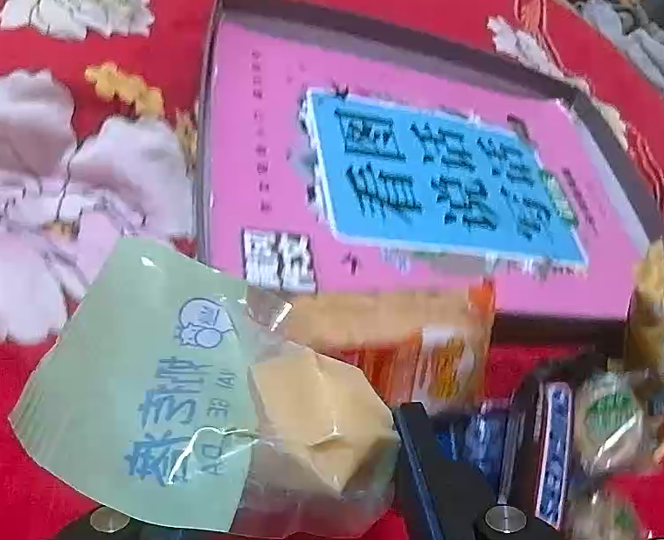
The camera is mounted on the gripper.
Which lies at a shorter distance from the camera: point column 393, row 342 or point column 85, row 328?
point column 85, row 328
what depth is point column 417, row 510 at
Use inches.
3.4 in
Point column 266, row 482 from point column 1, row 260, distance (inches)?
5.2 in
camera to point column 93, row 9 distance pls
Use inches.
10.1 in
